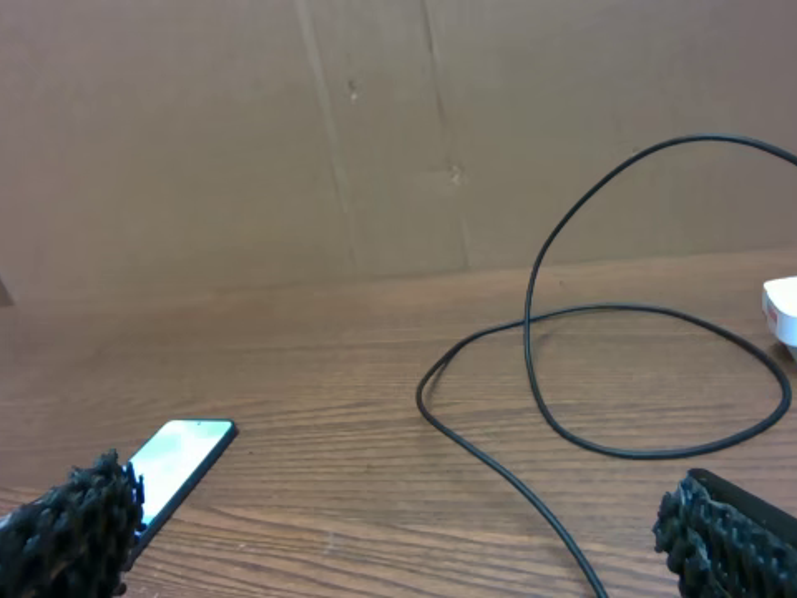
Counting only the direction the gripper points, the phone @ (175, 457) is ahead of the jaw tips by 26.0 cm.
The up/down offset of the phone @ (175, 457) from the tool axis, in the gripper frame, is 22.1 cm down.
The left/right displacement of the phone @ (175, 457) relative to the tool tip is 19.2 cm left.
